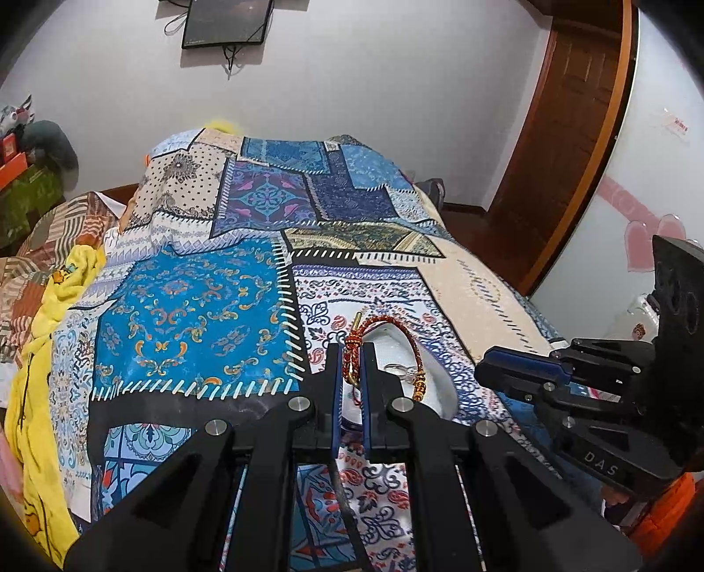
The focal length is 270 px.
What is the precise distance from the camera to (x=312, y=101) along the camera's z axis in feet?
3.873

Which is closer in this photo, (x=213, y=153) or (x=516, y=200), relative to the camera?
(x=213, y=153)

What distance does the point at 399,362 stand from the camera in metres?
0.208

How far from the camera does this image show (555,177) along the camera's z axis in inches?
54.02

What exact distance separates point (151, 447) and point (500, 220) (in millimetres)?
2342

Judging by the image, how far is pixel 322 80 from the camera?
1110 millimetres

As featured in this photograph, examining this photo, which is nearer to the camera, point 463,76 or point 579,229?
point 579,229

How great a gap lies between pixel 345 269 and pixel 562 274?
1194 millimetres

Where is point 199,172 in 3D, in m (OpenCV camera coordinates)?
(-0.331, -0.240, 0.483)

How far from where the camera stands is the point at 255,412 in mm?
176

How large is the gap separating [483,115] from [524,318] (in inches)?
72.70

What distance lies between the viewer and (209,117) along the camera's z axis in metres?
1.035

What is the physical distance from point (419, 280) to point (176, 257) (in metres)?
0.347

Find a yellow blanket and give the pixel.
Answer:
(39,352)

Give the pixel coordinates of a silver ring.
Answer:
(398,369)

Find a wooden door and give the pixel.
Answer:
(568,131)

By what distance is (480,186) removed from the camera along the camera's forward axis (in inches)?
78.43

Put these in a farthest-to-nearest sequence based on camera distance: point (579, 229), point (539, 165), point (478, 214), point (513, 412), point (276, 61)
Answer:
point (478, 214), point (539, 165), point (276, 61), point (579, 229), point (513, 412)

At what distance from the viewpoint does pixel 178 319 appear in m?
0.216

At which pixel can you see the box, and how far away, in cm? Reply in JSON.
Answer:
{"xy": [433, 373], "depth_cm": 20.2}

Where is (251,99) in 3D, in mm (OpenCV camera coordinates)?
(-511, -927, 1059)
